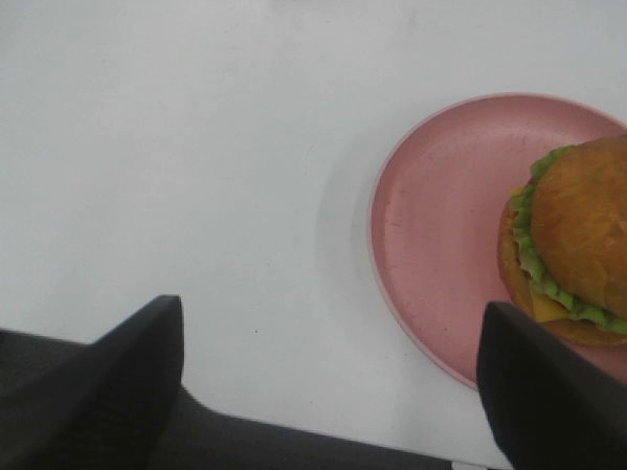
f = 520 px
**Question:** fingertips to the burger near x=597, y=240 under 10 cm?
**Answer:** Nope.

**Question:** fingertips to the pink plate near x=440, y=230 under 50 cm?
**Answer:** Yep.

